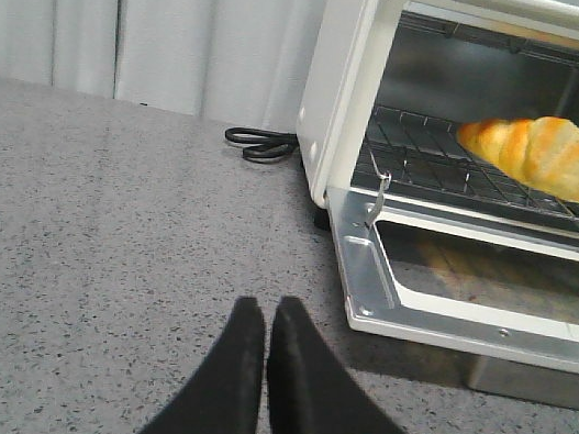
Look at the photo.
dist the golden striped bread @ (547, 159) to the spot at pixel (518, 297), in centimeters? roughly 10.2 centimeters
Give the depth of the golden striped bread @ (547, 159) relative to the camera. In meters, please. I'd estimate 0.392 meters.
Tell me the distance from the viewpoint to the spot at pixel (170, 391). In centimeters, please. Estimated at 24.8 centimeters.
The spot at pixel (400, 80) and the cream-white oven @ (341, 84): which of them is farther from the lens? The spot at pixel (400, 80), by depth.
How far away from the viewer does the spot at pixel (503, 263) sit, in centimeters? Its depth is about 46.1 centimeters.
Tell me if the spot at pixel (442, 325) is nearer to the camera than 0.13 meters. no
